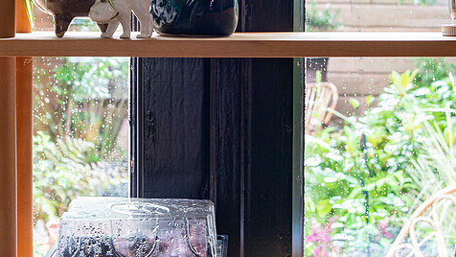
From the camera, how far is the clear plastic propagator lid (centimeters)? 197 centimetres.
